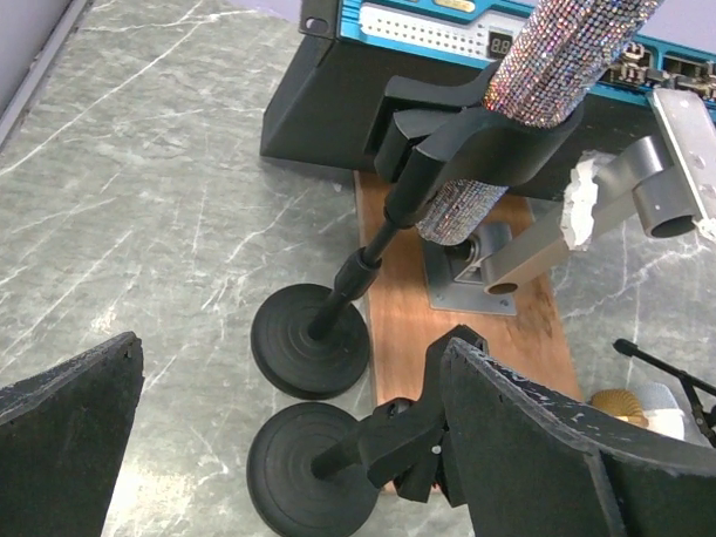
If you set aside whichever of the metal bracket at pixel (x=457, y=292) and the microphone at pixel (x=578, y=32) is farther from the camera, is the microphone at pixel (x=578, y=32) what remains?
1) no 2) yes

2) yes

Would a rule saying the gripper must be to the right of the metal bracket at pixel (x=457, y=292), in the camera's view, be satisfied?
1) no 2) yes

1) no

